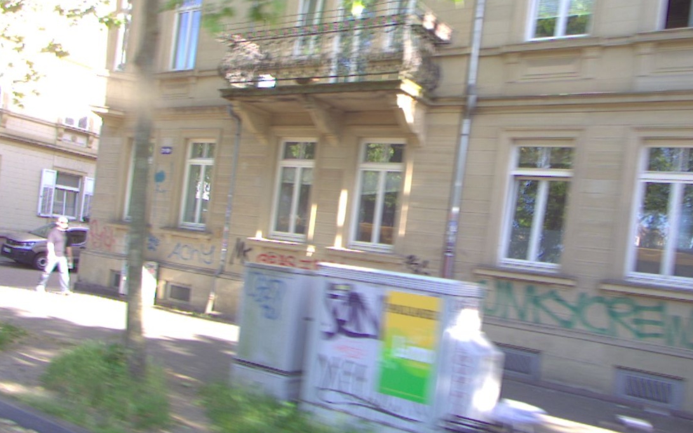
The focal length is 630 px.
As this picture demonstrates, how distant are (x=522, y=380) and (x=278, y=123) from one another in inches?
268

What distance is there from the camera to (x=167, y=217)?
1474cm

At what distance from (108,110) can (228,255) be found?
5238mm

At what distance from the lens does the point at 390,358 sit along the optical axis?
5.11 metres

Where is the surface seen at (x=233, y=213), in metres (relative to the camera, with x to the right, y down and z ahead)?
(-2.29, -0.03, 13.28)

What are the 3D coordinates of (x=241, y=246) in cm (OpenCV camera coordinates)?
(-210, 61, 1308)

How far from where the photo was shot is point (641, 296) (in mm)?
8191

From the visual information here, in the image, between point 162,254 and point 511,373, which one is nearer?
point 511,373

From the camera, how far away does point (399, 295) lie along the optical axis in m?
5.15

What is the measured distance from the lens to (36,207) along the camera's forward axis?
27.6 metres

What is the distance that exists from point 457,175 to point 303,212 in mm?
4536

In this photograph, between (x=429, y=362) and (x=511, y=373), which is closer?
(x=429, y=362)

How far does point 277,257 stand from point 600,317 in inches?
247

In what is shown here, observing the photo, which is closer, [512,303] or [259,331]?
[259,331]

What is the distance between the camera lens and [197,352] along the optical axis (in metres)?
9.26

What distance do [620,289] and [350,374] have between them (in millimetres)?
4839

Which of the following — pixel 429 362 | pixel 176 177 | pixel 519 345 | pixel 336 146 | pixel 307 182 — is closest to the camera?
pixel 429 362

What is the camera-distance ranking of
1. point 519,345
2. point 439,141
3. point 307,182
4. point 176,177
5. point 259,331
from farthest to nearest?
point 176,177
point 307,182
point 439,141
point 519,345
point 259,331

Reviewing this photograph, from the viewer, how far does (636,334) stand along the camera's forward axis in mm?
8196

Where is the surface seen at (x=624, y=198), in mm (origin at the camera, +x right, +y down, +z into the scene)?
(3940, -257, 8574)

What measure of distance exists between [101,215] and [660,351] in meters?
13.3

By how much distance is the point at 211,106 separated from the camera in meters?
14.3

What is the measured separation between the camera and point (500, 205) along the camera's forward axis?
32.0ft
